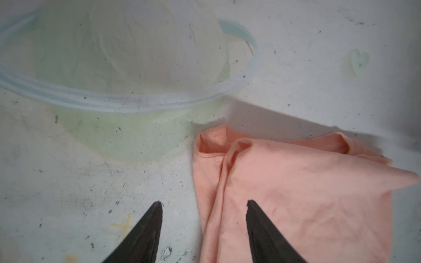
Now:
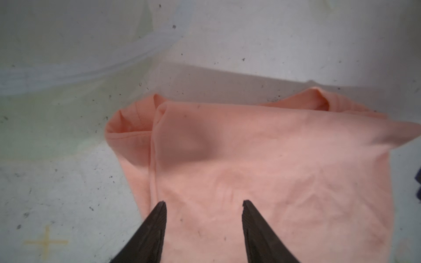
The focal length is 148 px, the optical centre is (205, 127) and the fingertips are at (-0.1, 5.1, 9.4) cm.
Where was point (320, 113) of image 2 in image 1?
[346, 157]
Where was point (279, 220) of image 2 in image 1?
[305, 233]
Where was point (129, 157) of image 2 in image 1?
[205, 171]
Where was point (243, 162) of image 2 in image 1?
[287, 186]
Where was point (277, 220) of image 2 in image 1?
[303, 233]
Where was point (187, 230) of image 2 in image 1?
[240, 232]
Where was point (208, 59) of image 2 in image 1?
[264, 102]
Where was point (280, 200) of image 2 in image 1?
[307, 218]
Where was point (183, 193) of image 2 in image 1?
[240, 203]
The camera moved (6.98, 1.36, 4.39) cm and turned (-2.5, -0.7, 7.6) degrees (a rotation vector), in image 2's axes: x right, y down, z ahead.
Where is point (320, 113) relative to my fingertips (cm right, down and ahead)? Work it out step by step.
Same point in image 1: (346, 157)
Lens distortion: small
Without the rotation = (346, 157) rotated by (2.5, 0.7, -7.6) degrees = (351, 132)
Shift in x = 351 - 320 = 31 px
Pixels from centre = 351 - 205 = 146 px
Depth = (focal length * move right - pixels from centre * move ahead) / shift = (148 * 6.98 - 146 * 4.39) / 31 = (1033.04 - 640.94) / 31 = 392.1 / 31 = 12.6 cm
Right of the camera = (x - centre x) * depth / focal length = (320 - 205) * 12.6 / 148 = 9.8 cm
Down from the camera = (y - centre y) * depth / focal length = (113 - 127) * 12.6 / 148 = -1.2 cm
From the fingertips = (right, down, depth) - fingertips = (9.8, -1.2, 12.6) - (-0.1, 5.1, 9.4) = (9.9, -6.3, 3.2) cm
Is that point where the fingertips would close? no
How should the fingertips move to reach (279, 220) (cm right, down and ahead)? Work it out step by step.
Same point in image 1: (305, 233)
Lens distortion: small
Without the rotation = (305, 233) rotated by (2.5, 0.7, -7.6) degrees = (317, 211)
Shift in x = 317 - 279 = 38 px
Pixels from centre = 317 - 205 = 112 px
Depth = (focal length * move right - pixels from centre * move ahead) / shift = (148 * 6.98 - 112 * 4.39) / 38 = (1033.04 - 491.68) / 38 = 541.36 / 38 = 14.2 cm
Right of the camera ~ 7.1 cm
Down from the camera ~ 8.4 cm
From the fingertips = (right, down, depth) - fingertips = (7.1, 8.4, 14.2) - (-0.1, 5.1, 9.4) = (7.2, 3.3, 4.8) cm
Is that point where the fingertips would close? no
